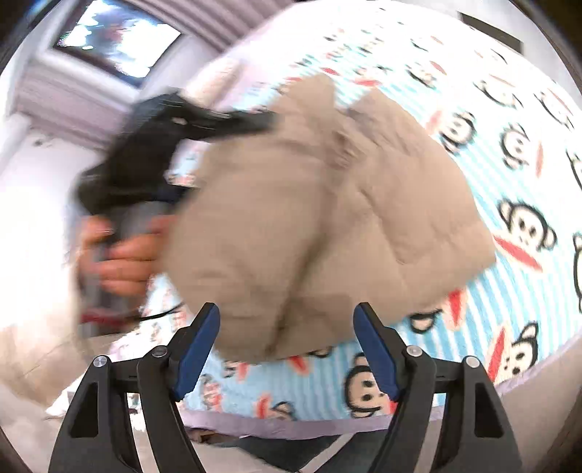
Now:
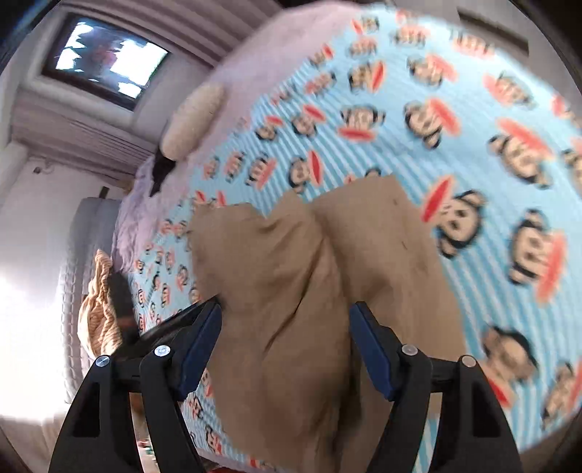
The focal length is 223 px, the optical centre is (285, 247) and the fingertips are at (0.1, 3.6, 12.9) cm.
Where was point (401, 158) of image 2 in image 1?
[406, 94]
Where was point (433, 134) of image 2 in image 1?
[431, 80]
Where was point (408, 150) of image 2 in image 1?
[411, 89]
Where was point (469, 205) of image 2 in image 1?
[463, 120]
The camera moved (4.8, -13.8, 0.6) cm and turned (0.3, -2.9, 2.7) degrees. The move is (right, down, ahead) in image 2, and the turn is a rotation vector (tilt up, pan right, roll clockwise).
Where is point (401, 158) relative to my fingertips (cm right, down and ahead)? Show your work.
Match in image 1: (406, 94)
Lens distortion: too large to triangulate
Depth ~ 23.9 cm
Right of the camera ~ 14.8 cm
Down from the camera ~ -11.3 cm
Offset = (right, down, depth) - fingertips = (14.8, -11.3, 23.9) - (0.1, 3.6, 12.9) = (14.7, -14.9, 11.0) cm
Between the fingers? no
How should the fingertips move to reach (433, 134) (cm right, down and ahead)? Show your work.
Match in image 1: (431, 80)
Lens distortion: too large to triangulate
Depth ~ 20.6 cm
Right of the camera ~ 18.5 cm
Down from the camera ~ -14.2 cm
Offset = (right, down, depth) - fingertips = (18.5, -14.2, 20.6) - (0.1, 3.6, 12.9) = (18.4, -17.8, 7.7) cm
Between the fingers? no
